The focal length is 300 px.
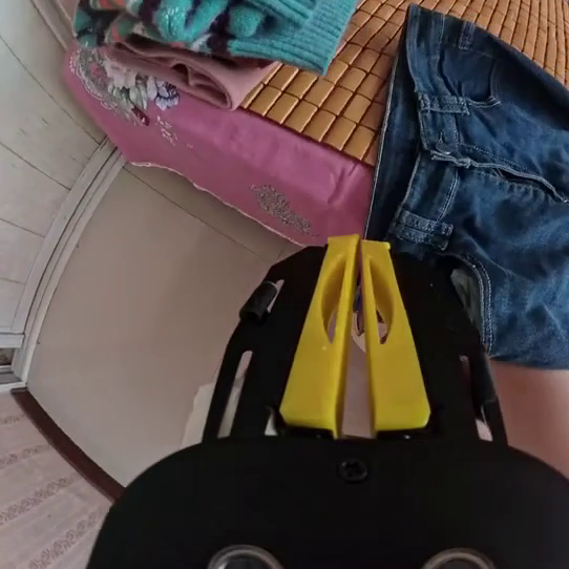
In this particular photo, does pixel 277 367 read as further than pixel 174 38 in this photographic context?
No

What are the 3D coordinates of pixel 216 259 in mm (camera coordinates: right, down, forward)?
(-226, -77, 988)

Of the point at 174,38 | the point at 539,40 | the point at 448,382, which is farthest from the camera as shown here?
the point at 539,40

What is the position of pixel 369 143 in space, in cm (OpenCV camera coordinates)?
(10.0, -17.5, 32.8)

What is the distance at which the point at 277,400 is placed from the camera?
7.0cm

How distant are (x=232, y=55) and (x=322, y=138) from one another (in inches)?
5.86

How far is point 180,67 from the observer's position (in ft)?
1.141

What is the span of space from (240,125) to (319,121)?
10.9 centimetres

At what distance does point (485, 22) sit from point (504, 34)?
47 millimetres

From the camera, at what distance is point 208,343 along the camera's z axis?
0.971 m

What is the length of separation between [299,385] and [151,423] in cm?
112.4

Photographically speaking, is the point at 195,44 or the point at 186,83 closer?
the point at 195,44

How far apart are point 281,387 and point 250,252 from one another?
92.1 centimetres

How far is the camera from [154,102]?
1.349 ft

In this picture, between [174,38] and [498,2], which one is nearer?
[174,38]

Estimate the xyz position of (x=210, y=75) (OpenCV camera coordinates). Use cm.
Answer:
(-10.6, -24.6, 30.4)

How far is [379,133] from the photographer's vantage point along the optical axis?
1.069 feet

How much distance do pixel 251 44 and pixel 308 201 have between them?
217 millimetres

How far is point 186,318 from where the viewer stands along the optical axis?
3.226 ft

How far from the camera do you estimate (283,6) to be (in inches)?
7.60

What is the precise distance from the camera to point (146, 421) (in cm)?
97.3

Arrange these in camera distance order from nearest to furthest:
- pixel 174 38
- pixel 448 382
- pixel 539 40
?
pixel 448 382 < pixel 174 38 < pixel 539 40

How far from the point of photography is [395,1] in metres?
0.351
